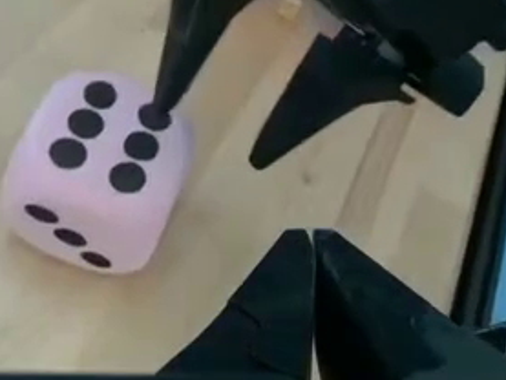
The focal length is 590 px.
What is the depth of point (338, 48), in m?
0.25
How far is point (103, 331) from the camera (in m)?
0.32
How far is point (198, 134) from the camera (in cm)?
41.2
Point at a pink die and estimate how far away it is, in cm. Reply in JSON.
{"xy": [99, 167], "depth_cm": 28.1}
